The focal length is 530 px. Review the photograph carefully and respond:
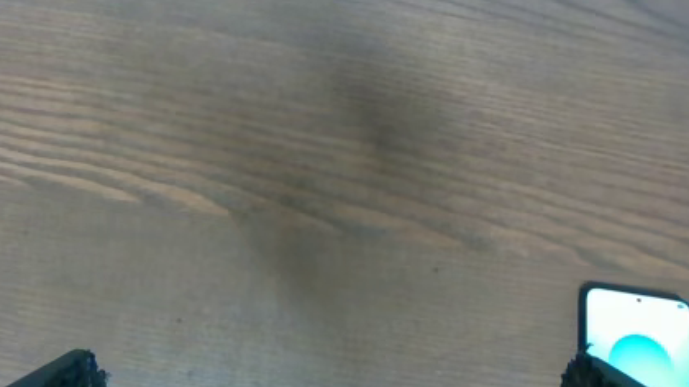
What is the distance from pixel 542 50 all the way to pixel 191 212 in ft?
0.999

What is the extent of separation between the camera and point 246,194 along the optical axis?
37.1cm

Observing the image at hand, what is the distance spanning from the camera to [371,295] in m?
0.354

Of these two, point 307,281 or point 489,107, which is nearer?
point 307,281

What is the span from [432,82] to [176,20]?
207 millimetres

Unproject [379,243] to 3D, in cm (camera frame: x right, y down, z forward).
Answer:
(2.4, 3.4, 36.7)

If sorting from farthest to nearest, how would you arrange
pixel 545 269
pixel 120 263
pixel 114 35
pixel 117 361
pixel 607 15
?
pixel 607 15, pixel 114 35, pixel 545 269, pixel 120 263, pixel 117 361

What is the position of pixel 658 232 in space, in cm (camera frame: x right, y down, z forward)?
(22.7, 2.8, 38.7)

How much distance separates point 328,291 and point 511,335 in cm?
12.4

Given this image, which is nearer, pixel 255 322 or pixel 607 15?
pixel 255 322

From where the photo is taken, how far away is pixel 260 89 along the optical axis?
1.316 ft

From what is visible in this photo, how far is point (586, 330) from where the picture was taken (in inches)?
13.78

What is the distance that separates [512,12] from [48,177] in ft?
1.250

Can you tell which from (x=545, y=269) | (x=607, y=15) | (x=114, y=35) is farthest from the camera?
(x=607, y=15)

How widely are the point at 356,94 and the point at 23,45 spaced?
10.05 inches

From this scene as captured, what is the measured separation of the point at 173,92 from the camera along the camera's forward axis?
39.4 cm

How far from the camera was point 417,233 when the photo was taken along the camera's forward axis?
14.62 inches

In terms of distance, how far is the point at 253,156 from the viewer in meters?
0.381

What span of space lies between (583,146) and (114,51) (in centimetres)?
36.4

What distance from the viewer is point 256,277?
35.1cm

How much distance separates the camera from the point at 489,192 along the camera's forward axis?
38.6 cm

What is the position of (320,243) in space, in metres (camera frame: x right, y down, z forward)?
(-0.016, 0.034, 0.363)

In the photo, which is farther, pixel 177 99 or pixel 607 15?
pixel 607 15
